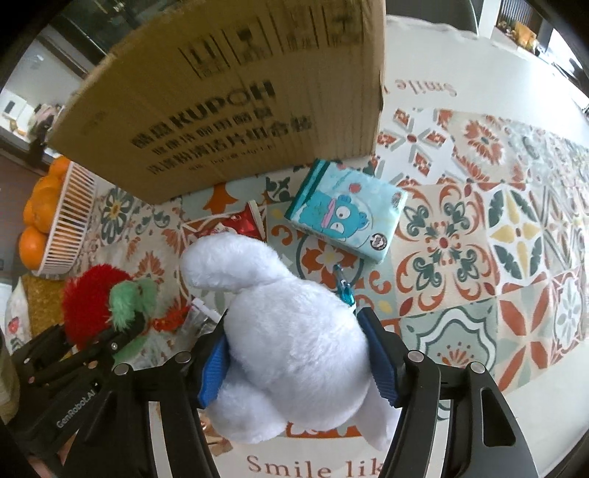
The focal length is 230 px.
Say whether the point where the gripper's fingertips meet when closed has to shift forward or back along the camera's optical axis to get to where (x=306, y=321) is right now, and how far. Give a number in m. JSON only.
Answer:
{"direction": "back", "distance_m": 0.046}

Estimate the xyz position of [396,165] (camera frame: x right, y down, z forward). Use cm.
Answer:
(8.3, -7.5, 17.0)

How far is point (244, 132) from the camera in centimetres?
13.1

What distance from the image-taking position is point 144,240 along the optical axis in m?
0.21

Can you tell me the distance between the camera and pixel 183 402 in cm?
5.1

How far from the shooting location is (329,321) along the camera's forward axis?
0.09m

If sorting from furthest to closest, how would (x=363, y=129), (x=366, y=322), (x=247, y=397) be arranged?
(x=363, y=129), (x=366, y=322), (x=247, y=397)

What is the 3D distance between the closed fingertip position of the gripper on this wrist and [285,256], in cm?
5.8

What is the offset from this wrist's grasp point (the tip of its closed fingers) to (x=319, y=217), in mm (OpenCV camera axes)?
(13, -59, 16)

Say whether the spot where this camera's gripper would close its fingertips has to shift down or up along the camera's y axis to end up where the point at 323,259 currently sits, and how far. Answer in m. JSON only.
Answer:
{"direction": "up", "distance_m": 0.032}

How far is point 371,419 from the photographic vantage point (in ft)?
0.28

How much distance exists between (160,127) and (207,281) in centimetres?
10.3

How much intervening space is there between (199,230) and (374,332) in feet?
0.57

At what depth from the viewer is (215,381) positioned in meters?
0.07

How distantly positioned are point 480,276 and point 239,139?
211 mm

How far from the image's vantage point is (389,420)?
8.1 cm

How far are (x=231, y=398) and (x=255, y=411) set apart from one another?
0.036 feet

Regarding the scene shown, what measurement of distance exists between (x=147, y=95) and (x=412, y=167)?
19.9 centimetres

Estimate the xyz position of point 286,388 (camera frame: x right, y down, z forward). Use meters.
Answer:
(-0.004, 0.051, 0.076)

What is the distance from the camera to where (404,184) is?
0.17 meters

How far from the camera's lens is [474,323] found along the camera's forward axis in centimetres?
13.3

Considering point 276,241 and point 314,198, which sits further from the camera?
point 276,241

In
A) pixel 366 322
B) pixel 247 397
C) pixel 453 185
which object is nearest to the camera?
pixel 247 397

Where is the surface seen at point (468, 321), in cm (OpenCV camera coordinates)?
(13.3, 5.3, 13.5)

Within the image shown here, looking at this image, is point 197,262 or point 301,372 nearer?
point 301,372

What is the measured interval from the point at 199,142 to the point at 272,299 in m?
0.12

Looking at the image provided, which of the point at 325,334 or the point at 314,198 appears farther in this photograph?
the point at 314,198
